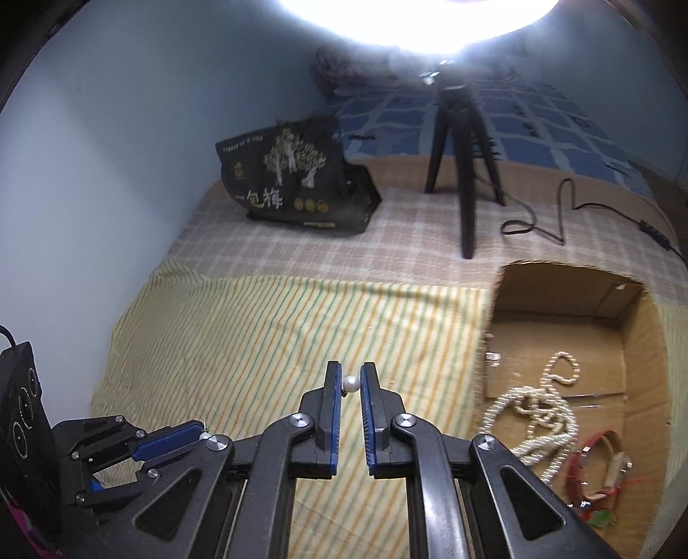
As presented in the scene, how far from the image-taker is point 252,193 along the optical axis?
35.2 centimetres

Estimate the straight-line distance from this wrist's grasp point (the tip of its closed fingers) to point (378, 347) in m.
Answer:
0.108

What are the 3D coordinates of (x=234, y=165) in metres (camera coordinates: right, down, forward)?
(-0.167, -0.201, 0.337)

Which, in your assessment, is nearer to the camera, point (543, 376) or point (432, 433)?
point (432, 433)

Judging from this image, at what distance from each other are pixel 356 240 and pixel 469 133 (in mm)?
183

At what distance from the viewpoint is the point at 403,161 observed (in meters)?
0.394

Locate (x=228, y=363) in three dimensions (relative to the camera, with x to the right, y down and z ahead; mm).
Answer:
(-133, 72, 271)

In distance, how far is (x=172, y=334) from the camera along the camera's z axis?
31.8cm

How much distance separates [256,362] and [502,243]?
0.300 m

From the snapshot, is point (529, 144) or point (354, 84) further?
point (354, 84)

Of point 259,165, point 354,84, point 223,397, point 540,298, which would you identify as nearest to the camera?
point 540,298

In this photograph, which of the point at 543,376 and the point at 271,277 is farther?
the point at 271,277

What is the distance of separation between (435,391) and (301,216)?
266 mm

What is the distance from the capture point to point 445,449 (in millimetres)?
62

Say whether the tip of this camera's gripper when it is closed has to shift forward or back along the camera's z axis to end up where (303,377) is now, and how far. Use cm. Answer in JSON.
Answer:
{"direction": "forward", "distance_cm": 10.9}

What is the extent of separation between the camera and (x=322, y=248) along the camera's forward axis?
32.5 cm

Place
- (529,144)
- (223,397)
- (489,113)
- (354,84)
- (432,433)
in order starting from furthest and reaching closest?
(354,84) → (489,113) → (529,144) → (223,397) → (432,433)

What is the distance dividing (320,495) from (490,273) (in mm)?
262

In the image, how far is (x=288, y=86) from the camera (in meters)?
0.661

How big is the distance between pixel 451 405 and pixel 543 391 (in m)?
0.079

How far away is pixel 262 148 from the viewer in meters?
0.292

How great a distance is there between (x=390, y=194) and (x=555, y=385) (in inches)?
12.32

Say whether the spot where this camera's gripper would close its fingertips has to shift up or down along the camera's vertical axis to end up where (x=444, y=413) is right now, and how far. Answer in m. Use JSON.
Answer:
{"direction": "down", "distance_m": 0.054}

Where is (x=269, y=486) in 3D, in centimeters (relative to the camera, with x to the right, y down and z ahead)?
(-1.8, 4.5, 5.0)

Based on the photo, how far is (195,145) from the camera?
460mm

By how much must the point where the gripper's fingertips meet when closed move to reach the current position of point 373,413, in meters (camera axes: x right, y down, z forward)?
(0.008, 0.002, -0.046)

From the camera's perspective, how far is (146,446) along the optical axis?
106mm
